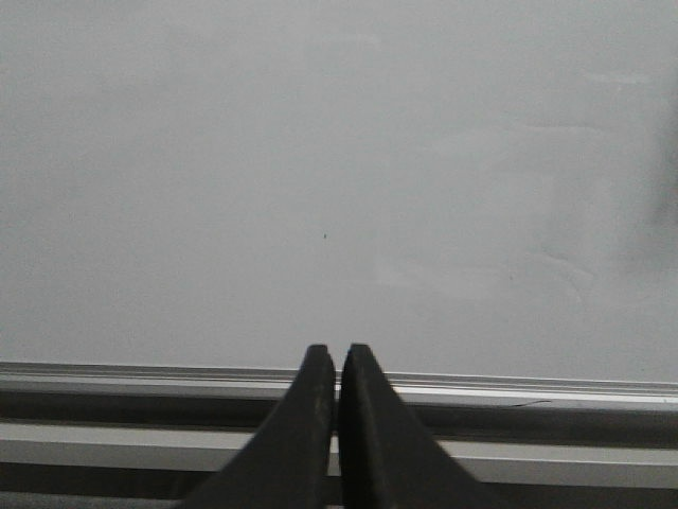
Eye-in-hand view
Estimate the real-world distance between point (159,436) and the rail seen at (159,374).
3.8 cm
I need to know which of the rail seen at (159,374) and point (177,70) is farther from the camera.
The rail seen at (159,374)
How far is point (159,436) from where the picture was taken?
31.8 cm
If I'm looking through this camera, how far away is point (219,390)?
31.4 cm
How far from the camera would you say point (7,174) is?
27.3 cm
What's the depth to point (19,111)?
26.2 cm
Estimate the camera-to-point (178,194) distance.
27.4 cm
